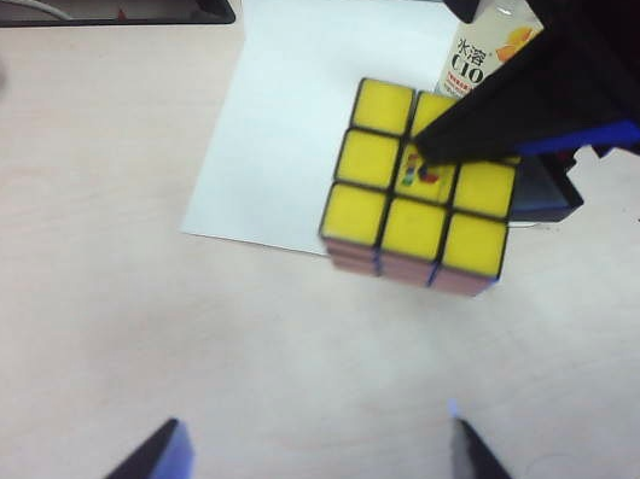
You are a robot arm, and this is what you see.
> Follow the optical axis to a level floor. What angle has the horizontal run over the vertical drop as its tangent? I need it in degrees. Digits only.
39
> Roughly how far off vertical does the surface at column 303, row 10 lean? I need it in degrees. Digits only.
89
